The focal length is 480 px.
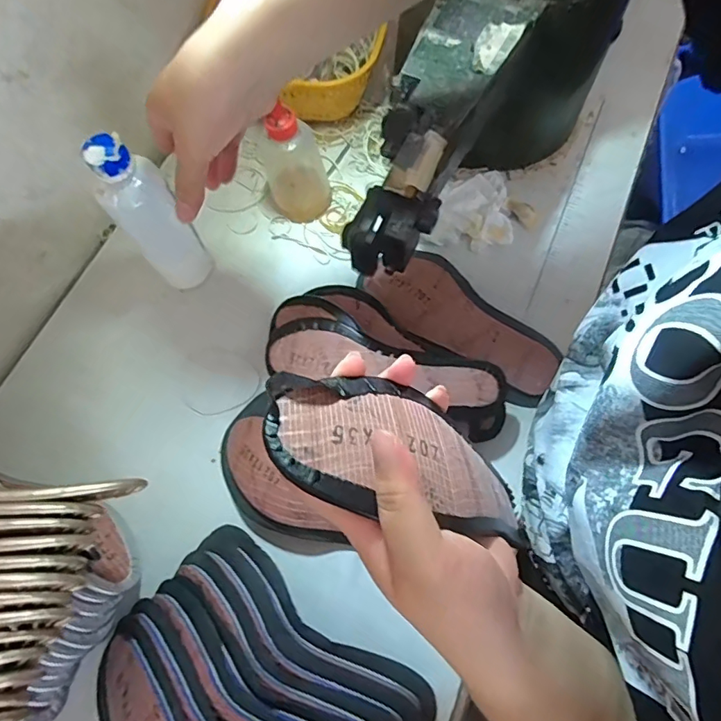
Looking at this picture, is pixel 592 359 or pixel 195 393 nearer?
pixel 592 359

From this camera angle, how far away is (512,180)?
1.871 ft

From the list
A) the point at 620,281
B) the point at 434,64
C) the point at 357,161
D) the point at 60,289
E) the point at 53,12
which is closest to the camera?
the point at 620,281

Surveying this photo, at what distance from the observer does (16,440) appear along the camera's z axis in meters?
0.461

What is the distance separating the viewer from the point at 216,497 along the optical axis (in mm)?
441

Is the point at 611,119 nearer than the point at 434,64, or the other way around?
the point at 434,64

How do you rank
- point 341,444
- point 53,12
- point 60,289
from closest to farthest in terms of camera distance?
1. point 341,444
2. point 53,12
3. point 60,289

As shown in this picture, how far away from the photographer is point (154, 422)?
0.480 metres

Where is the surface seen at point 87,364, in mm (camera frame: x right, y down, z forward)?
(-282, 5, 503)

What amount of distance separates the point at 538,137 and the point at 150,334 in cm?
49.9

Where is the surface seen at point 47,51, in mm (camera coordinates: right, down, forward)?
(-269, -266, 429)

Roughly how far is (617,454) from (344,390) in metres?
0.161

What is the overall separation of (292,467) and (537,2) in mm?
430

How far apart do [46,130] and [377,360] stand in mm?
372

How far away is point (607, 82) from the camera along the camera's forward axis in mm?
589

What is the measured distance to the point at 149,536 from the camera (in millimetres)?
424

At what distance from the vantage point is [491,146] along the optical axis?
575mm

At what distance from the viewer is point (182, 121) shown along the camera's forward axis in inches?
12.13

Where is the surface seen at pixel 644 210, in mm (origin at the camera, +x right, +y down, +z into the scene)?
(864, -455, 1462)

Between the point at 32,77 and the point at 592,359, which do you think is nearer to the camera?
the point at 592,359

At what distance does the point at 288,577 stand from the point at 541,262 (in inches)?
16.08

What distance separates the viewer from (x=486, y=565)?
0.202 m

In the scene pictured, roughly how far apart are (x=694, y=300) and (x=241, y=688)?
385 millimetres
